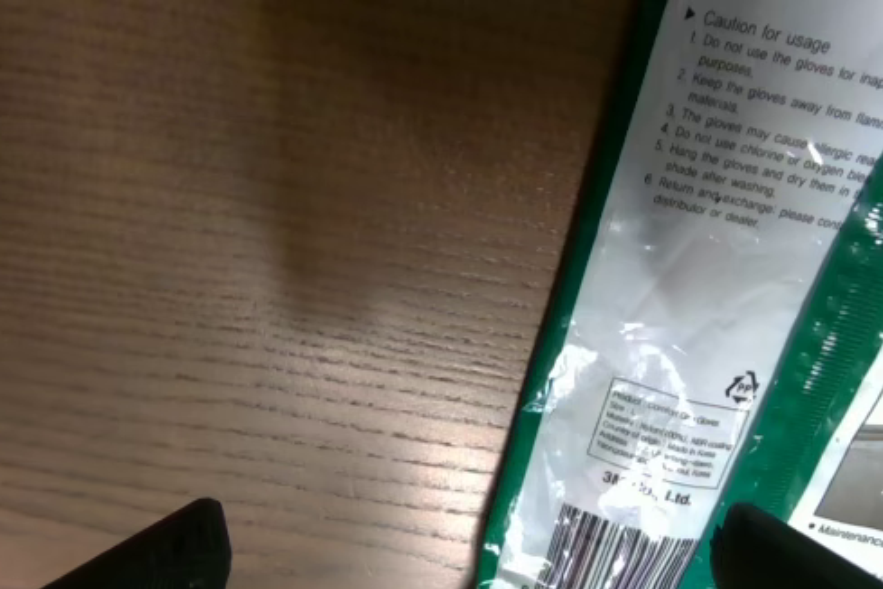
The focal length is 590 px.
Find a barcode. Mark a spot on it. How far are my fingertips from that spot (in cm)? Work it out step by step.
Where the fingertips would meet: at (461, 534), depth ≈ 9.5 cm
Barcode: at (614, 570), depth ≈ 15.2 cm
Forward = object depth − fingertip depth = 15.2 − 9.5 = 5.7 cm
Right of the fingertips ≈ 3.9 cm
Down from the fingertips ≈ 3.0 cm
Total distance = √(forward² + right² + down²) = √(5.7² + 3.9² + 3.0²) = 7.5 cm
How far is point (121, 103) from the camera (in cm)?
12.2
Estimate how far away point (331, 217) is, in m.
0.131
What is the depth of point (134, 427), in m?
0.149
